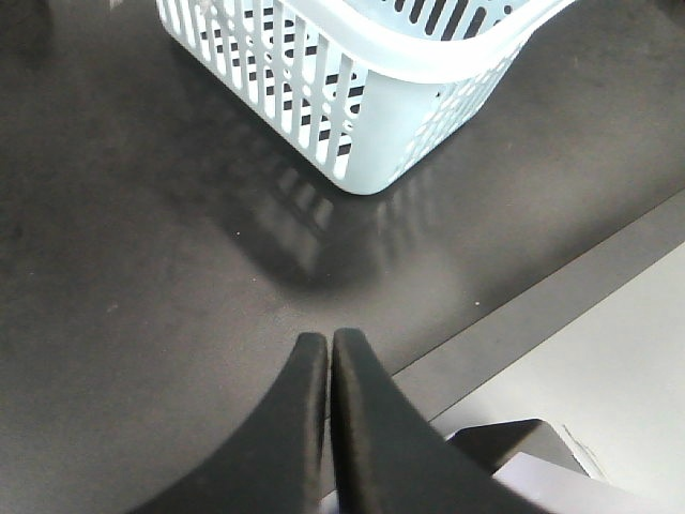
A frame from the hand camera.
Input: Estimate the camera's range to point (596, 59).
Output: 46.0 centimetres
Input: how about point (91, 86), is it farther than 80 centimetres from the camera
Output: no
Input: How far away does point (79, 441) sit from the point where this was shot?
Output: 26.4 centimetres
